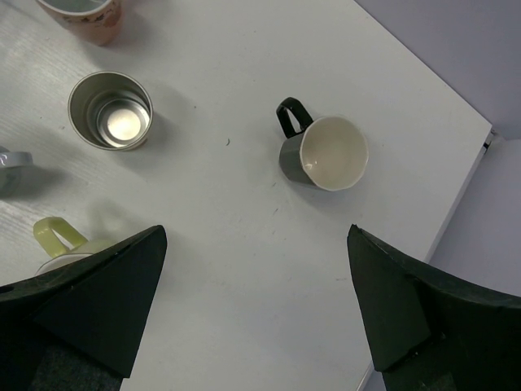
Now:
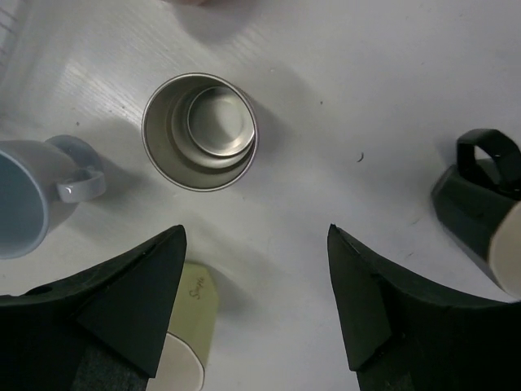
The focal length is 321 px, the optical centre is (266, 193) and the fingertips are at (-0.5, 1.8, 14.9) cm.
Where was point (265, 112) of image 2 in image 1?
[155, 115]
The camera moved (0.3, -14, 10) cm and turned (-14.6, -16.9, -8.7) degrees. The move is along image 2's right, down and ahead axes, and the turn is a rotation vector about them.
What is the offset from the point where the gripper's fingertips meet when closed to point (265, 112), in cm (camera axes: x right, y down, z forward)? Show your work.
Same point in image 1: (155, 115)
Lens distortion: small
Without the rotation = (155, 115) rotated by (14.6, 16.9, 8.7) degrees = (268, 17)
Parallax in y = 17 - 112 = -95 px
Pixels from centre = 17 - 193 = -176 px
Depth = (focal length * move down - pixels from centre * move ahead) / parallax = (321 * (-14) - (-176) * 10) / (-95) = (-4494 - (-1760)) / (-95) = -2734 / (-95) = 28.8 cm
Right of the camera = (x - centre x) * depth / focal length = (265 - 266) * 28.8 / 321 = -0.1 cm
Down from the camera = (y - centre y) * depth / focal length = (112 - 193) * 28.8 / 321 = -7.3 cm
From the fingertips = (right, down, depth) - fingertips = (-0.1, -7.3, 28.8) - (-0.5, 1.8, 14.9) = (0.4, -9.1, 13.9) cm
Between the fingers? no
